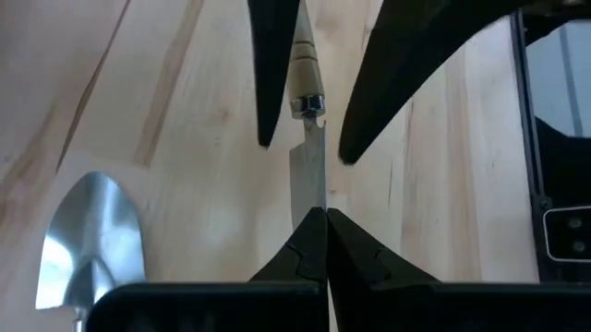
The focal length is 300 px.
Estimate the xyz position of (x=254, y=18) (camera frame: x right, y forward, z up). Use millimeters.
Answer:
(-12, 84, 43)

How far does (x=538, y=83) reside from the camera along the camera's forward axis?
324 mm

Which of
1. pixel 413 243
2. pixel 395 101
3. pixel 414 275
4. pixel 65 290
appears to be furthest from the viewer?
pixel 413 243

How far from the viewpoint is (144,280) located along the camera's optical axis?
15.9cm

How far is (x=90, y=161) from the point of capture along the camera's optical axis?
165 mm

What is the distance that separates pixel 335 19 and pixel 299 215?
0.644 feet

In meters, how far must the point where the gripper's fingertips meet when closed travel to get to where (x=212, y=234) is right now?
0.09

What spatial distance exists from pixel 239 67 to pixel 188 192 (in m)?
0.09

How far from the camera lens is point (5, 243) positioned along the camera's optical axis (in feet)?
0.47

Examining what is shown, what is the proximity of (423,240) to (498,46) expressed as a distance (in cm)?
24.1

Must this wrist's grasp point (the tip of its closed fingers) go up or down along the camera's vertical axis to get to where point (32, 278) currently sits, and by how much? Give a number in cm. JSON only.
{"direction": "down", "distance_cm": 3.4}

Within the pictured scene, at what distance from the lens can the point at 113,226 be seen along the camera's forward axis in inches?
6.30

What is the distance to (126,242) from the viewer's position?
0.16 metres

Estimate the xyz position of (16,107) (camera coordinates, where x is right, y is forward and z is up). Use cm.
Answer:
(-15.2, 15.9, 3.3)

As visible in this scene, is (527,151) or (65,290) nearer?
(65,290)

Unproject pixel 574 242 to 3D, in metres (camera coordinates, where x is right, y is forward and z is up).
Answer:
(0.223, 0.238, -0.059)

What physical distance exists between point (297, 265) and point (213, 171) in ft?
0.44

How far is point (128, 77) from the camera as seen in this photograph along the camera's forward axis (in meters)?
0.18

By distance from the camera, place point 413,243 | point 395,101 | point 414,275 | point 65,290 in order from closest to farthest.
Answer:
point 414,275 < point 395,101 < point 65,290 < point 413,243

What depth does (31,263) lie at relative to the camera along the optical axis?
14.5cm

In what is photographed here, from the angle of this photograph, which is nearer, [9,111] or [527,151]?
[9,111]

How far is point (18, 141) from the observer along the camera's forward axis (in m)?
0.16

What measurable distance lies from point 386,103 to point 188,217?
0.13m

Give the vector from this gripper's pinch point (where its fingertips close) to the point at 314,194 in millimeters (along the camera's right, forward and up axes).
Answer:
(-4, 7, 9)

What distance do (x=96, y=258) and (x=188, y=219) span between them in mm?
49

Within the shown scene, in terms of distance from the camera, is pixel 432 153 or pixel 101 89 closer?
pixel 101 89

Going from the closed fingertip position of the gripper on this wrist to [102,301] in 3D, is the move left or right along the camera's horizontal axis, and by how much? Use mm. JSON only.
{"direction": "left", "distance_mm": 34}
